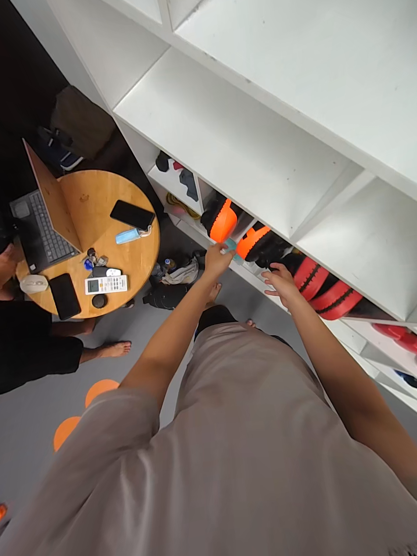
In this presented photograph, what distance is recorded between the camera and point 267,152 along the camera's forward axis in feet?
2.019

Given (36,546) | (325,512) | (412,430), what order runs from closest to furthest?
1. (36,546)
2. (325,512)
3. (412,430)

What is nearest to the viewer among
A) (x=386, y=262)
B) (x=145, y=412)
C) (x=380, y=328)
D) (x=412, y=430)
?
(x=145, y=412)

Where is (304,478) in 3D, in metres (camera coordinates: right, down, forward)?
(0.086, 0.179, 0.185)

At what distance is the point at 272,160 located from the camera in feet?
2.010

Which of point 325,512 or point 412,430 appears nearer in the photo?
point 325,512

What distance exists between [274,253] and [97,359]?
1420 millimetres

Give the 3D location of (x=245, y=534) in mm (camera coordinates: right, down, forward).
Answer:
(26, 179, 144)

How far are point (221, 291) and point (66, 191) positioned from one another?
106.0 centimetres

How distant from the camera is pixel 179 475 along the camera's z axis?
17.2cm

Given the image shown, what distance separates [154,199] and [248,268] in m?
0.855

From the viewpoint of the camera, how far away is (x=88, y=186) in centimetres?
84.6

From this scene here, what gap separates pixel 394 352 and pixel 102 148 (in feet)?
5.924

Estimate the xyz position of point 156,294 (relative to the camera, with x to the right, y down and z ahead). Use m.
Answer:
(-0.362, 0.115, 1.448)

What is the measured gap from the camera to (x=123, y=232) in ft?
2.579

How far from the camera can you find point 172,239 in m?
1.617

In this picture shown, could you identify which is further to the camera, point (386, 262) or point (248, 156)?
point (248, 156)

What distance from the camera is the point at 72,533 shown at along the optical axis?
0.462 feet

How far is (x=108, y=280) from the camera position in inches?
29.83

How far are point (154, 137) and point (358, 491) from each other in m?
0.874

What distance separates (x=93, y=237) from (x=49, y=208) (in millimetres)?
207

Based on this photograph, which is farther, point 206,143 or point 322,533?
point 206,143

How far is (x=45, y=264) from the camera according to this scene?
2.663 ft
